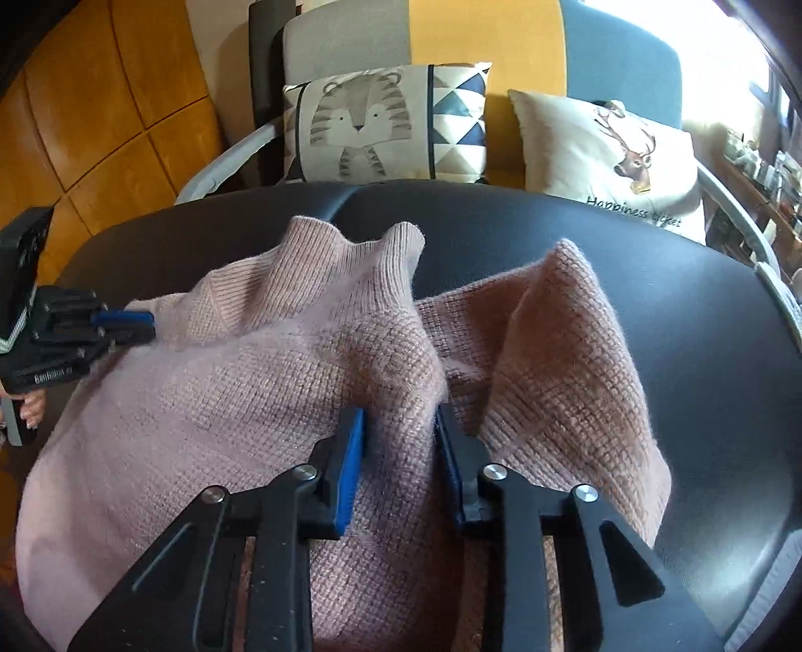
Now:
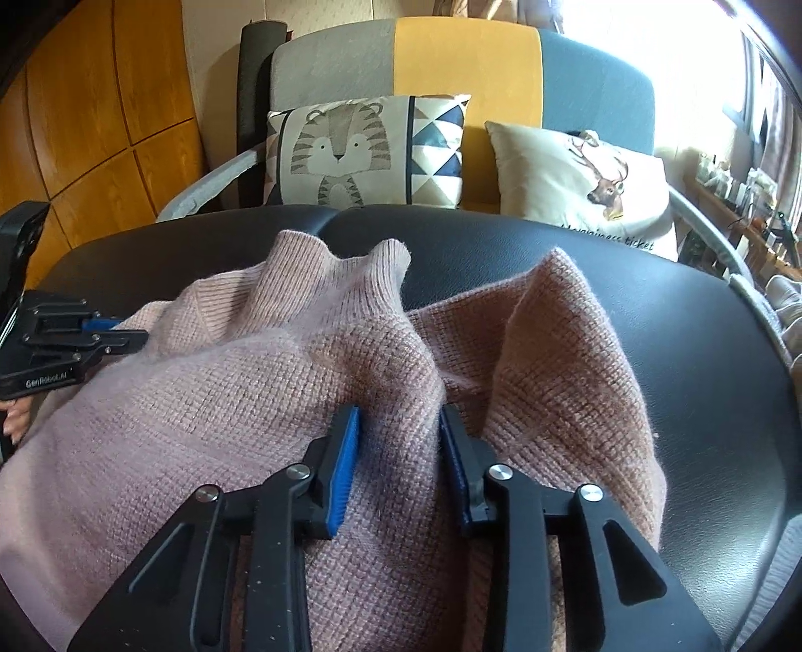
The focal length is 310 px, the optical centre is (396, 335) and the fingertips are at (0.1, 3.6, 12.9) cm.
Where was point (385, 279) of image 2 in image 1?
[395, 268]
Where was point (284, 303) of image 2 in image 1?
[296, 292]
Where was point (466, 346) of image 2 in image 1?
[478, 335]
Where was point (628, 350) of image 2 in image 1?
[638, 346]
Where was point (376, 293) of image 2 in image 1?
[384, 285]
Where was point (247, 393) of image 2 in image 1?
[258, 392]
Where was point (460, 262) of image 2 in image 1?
[480, 241]
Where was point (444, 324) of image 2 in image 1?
[458, 312]
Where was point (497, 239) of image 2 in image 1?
[518, 219]
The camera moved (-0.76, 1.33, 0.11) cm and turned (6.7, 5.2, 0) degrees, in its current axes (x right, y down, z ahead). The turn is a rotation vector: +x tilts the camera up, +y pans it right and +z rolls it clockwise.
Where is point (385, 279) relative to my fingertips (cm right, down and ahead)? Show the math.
Match in image 1: (395, 268)
Lens distortion: small
Corrected for the turn = (395, 268) rotated by (-6.7, -5.2, 0) degrees = (367, 305)
Disparity in y = 305 − 279 = 26 px
Pixels from centre = 305 − 335 = -30 px
Depth = (focal length × move down − pixels from centre × move ahead) / disparity = (310 × 1.33 − (-30) × 0.11) / 26 = (412.3 − (-3.3)) / 26 = 415.6 / 26 = 16.0 cm
Right of the camera = (x − centre x) × depth / focal length = (385 − 396) × 16.0 / 310 = -0.6 cm
Down from the camera = (y − centre y) × depth / focal length = (279 − 335) × 16.0 / 310 = -2.9 cm
From the fingertips = (right, down, depth) − fingertips = (-0.6, -2.9, 16.0) − (0.1, 3.6, 12.9) = (-0.7, -6.5, 3.1) cm
Between the fingers? no
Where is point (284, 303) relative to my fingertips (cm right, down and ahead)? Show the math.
Match in image 1: (296, 292)
Lens distortion: small
Corrected for the turn = (296, 292) rotated by (-6.7, -5.2, 0) degrees = (265, 328)
Disparity in y = 328 − 303 = 25 px
Pixels from centre = 328 − 335 = -7 px
Depth = (focal length × move down − pixels from centre × move ahead) / disparity = (310 × 1.33 − (-7) × 0.11) / 25 = (412.3 − (-0.77)) / 25 = 413.07 / 25 = 16.5 cm
Right of the camera ≈ -6.2 cm
Down from the camera ≈ -1.8 cm
From the fingertips = (right, down, depth) − fingertips = (-6.2, -1.8, 16.5) − (0.1, 3.6, 12.9) = (-6.3, -5.4, 3.6) cm
Between the fingers? no
